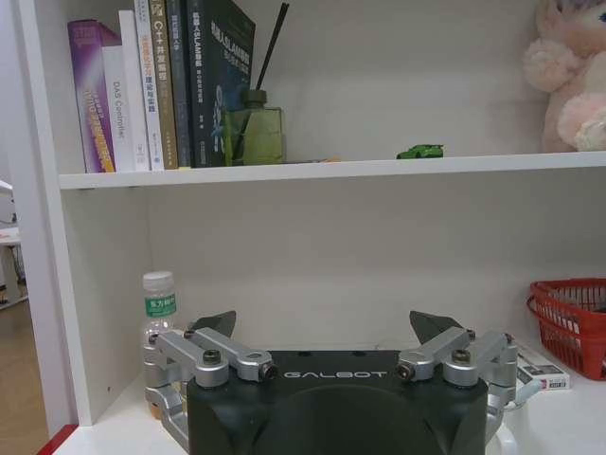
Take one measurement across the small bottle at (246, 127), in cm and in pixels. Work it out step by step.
Physical size ~ 8.7 cm
Edges: (225, 129), (281, 125)
Apparent size = sqrt((281 - 225)**2 + (129 - 125)**2) = 56 px
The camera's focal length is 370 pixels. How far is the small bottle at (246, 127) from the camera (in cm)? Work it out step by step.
Distance = focal length * physical size / apparent size = 370 * 8.7 / 56 = 57.5 cm
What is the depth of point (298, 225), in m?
0.711
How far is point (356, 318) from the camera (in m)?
0.735
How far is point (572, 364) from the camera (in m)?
0.606
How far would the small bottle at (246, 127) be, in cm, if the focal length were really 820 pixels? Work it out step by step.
Distance = focal length * physical size / apparent size = 820 * 8.7 / 56 = 127.4 cm
